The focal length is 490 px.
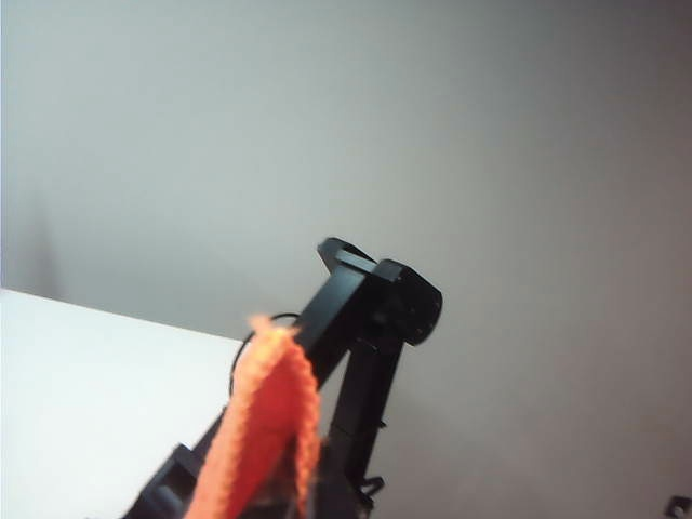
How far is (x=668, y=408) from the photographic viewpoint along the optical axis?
1.601 meters

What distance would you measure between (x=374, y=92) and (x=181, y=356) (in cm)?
78.2

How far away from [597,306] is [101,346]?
1.323 m

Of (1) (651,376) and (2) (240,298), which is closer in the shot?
(2) (240,298)

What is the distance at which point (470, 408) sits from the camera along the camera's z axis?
5.023 feet

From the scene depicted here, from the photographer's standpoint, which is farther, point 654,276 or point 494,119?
point 654,276

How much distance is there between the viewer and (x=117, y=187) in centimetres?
125.6

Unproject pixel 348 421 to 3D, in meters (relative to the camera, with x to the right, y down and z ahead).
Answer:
(-0.007, 0.164, 0.502)

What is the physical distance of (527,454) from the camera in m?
1.598

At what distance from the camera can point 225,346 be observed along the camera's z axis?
3.719 feet

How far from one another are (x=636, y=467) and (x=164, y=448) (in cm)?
159.0

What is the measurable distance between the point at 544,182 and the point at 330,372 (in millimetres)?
1131

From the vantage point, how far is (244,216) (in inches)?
51.42

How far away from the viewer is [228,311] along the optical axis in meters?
1.376

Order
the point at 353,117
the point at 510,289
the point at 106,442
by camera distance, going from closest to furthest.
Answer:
1. the point at 106,442
2. the point at 353,117
3. the point at 510,289

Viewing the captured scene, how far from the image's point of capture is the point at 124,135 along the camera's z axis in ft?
4.011

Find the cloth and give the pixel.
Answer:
(265, 422)

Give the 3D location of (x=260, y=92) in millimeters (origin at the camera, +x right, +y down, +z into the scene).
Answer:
(-236, -418, 1221)
